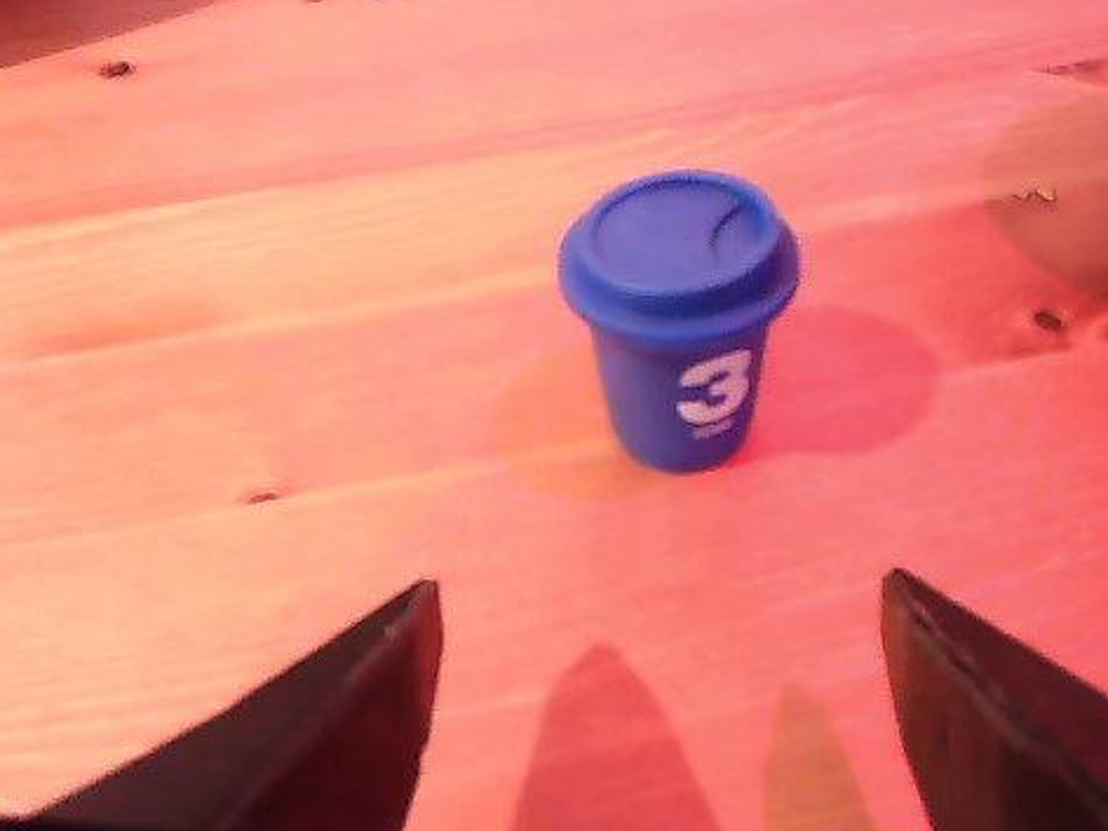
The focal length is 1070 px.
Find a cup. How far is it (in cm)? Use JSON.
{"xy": [684, 264], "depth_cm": 15.0}
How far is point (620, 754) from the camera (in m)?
0.14
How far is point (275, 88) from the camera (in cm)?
27.4
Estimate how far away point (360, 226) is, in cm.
23.0
